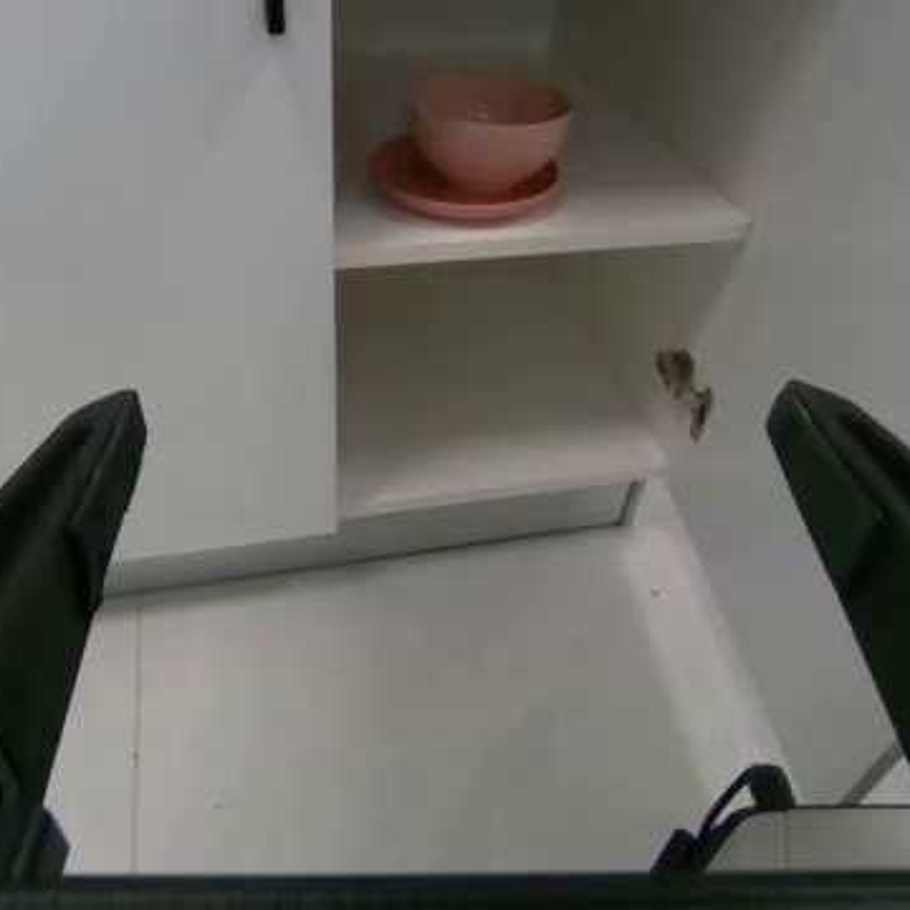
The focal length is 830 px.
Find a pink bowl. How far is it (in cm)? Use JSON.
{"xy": [494, 130], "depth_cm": 65.3}
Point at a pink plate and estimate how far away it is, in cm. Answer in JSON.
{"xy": [410, 180], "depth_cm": 69.8}
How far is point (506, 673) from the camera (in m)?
0.82
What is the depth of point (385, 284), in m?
1.06
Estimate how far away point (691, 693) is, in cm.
81.8
